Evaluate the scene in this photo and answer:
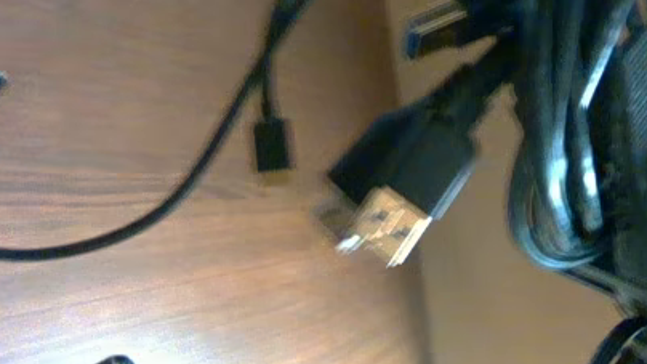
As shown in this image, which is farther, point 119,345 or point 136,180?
point 136,180

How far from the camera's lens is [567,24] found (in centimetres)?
13.6

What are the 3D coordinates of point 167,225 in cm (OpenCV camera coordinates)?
(-13.6, 3.9, 48.3)

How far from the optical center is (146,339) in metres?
0.448

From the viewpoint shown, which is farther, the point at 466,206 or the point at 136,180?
the point at 466,206

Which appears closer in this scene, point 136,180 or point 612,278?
point 612,278

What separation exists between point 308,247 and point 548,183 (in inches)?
19.50

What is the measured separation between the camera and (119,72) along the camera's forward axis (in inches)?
18.44

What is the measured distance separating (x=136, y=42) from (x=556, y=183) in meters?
0.423

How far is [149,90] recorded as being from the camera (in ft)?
1.610

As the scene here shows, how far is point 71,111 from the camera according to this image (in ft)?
1.409

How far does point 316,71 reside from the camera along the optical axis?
708mm

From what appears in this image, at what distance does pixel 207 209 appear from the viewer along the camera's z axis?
0.523 meters

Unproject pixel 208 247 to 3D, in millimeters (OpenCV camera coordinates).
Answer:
(-107, 63, 515)

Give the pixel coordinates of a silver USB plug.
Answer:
[385,222]

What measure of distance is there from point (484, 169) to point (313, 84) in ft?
1.041

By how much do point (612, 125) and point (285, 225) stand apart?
0.486 m

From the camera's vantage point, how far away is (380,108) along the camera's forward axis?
2.771 ft
